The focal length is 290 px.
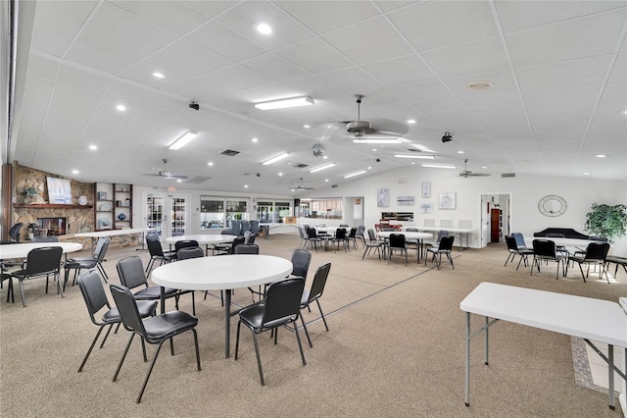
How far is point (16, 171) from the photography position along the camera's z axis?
7656 mm

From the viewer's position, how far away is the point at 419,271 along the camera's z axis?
6617mm

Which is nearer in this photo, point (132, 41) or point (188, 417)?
point (188, 417)

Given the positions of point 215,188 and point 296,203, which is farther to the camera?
point 296,203

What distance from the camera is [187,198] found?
12.9 meters

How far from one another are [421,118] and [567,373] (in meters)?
3.58

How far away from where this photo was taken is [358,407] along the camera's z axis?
206 cm

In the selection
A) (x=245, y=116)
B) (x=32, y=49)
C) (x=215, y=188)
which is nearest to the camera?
(x=32, y=49)

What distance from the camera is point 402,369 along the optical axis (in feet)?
8.37

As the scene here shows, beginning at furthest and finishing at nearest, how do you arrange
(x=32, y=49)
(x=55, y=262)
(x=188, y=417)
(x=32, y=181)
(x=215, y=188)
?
1. (x=215, y=188)
2. (x=32, y=181)
3. (x=55, y=262)
4. (x=32, y=49)
5. (x=188, y=417)

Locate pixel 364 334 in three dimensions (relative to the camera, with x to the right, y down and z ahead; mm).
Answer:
(582, 1414, 3254)

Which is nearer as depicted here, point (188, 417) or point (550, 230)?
point (188, 417)

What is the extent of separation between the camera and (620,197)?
8.59 metres

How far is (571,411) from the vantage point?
204cm

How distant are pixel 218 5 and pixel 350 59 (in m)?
1.24

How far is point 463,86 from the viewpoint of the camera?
10.3ft

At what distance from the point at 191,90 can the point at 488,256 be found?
363 inches

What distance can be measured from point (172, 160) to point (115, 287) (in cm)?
722

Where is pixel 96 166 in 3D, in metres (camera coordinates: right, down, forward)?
(-6.27, -1.23, 8.30)

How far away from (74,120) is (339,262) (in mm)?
6354

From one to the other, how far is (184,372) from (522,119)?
5034 millimetres

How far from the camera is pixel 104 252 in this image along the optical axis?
209 inches

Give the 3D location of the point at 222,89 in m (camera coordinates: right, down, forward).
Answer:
(-1.26, -1.66, 4.00)
